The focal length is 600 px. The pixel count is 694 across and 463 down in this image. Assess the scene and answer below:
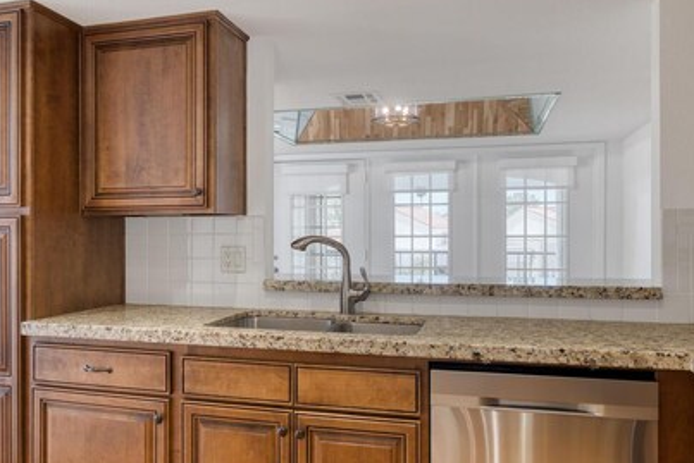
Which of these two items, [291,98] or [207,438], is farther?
[291,98]

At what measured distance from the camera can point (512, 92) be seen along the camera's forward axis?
371 centimetres

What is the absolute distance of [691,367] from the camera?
5.33ft

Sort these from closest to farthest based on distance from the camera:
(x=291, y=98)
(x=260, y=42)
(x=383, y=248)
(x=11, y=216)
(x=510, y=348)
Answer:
(x=510, y=348)
(x=11, y=216)
(x=260, y=42)
(x=291, y=98)
(x=383, y=248)

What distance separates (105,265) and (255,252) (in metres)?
0.69

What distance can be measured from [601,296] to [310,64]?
179 cm

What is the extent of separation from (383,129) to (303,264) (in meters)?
1.73

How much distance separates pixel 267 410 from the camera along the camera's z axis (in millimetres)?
1903

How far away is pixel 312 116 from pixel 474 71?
1.42 meters

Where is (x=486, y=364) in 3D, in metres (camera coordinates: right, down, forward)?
(0.41, 0.39, 1.78)

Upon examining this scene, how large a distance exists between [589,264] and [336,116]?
2771 millimetres

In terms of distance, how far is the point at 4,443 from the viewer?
2.14 m

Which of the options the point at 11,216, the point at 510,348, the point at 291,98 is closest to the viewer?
the point at 510,348

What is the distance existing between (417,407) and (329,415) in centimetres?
28

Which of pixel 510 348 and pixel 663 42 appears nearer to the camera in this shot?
pixel 510 348

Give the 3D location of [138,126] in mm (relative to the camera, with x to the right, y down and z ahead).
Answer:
(-853, -428, 2398)

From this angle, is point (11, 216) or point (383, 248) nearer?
point (11, 216)

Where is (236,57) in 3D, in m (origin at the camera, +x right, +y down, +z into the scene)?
(-0.48, -0.75, 2.55)

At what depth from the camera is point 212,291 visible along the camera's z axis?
266 centimetres

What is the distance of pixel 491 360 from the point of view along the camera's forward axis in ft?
5.68

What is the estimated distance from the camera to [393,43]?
9.12 ft

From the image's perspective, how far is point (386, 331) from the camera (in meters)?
2.32

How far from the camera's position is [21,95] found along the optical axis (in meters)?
2.18
